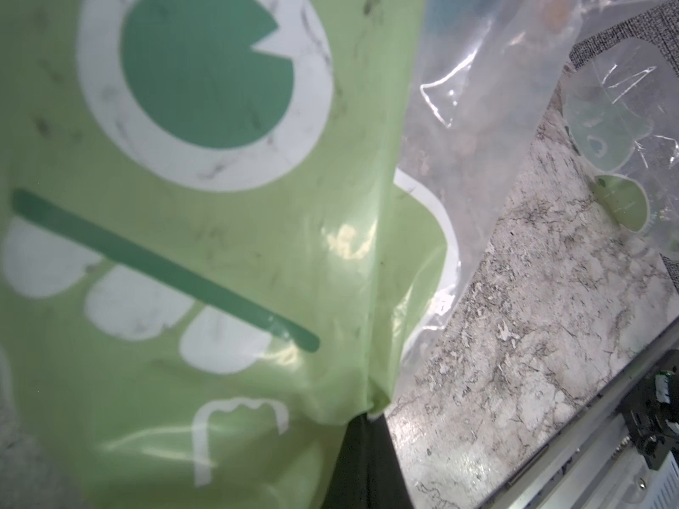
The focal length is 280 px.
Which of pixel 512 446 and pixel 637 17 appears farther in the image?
pixel 637 17

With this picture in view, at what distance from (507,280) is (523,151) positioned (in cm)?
18.9

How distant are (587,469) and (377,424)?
328 mm

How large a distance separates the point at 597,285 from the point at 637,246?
180mm

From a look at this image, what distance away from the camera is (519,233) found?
1.028 ft

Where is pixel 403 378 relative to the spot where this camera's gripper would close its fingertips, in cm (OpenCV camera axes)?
(4.1, 3.5, 11.3)

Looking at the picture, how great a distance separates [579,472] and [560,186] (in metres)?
0.327

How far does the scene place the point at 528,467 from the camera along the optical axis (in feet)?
0.753

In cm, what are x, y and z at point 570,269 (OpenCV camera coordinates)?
(29.2, 1.8, 33.4)

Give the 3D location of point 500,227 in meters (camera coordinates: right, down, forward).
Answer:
(0.180, -0.028, 0.302)

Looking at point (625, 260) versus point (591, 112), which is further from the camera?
point (591, 112)

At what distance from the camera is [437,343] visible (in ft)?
0.748

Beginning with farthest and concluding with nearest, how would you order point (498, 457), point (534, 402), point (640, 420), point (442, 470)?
1. point (640, 420)
2. point (534, 402)
3. point (498, 457)
4. point (442, 470)

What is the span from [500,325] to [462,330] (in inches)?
2.02

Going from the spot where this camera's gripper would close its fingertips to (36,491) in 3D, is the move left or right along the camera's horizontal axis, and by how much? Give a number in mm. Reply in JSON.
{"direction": "left", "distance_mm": 133}

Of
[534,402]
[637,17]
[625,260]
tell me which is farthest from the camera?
[637,17]

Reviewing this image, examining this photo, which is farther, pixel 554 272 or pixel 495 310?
pixel 554 272

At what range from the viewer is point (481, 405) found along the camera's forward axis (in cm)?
22.9

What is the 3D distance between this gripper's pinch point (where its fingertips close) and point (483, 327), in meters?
0.203

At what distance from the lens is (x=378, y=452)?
2.82 inches

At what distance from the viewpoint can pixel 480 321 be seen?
25.4cm

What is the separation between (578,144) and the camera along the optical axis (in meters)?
0.442

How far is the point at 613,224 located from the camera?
1.370 ft

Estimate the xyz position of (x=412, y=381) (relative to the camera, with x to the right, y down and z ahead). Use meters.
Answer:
(0.056, 0.091, 0.211)

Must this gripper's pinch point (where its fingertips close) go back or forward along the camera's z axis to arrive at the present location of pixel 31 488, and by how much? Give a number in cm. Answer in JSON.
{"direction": "forward", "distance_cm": 3.3}

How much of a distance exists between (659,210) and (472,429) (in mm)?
430

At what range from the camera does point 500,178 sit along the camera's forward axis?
0.330 m
